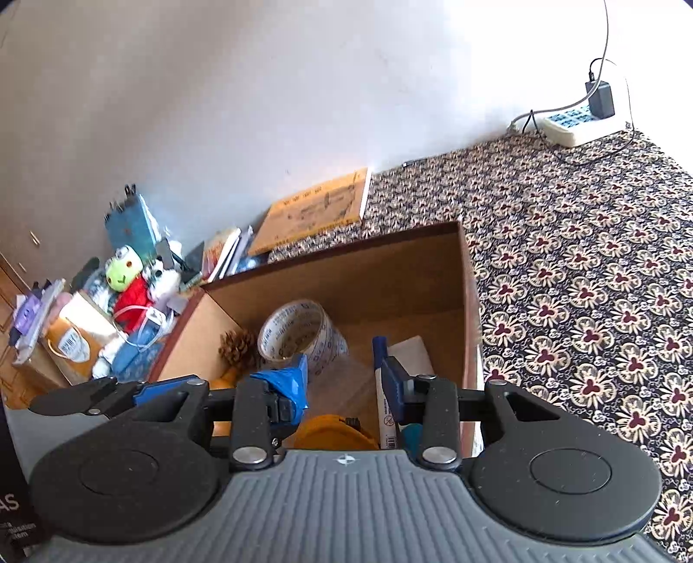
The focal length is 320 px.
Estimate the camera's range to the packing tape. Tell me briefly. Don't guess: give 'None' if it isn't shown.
In this image, the depth of the packing tape is roughly 380 millimetres.
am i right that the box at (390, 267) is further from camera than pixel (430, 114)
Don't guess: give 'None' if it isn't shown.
no
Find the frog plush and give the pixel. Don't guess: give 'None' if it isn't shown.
(126, 281)
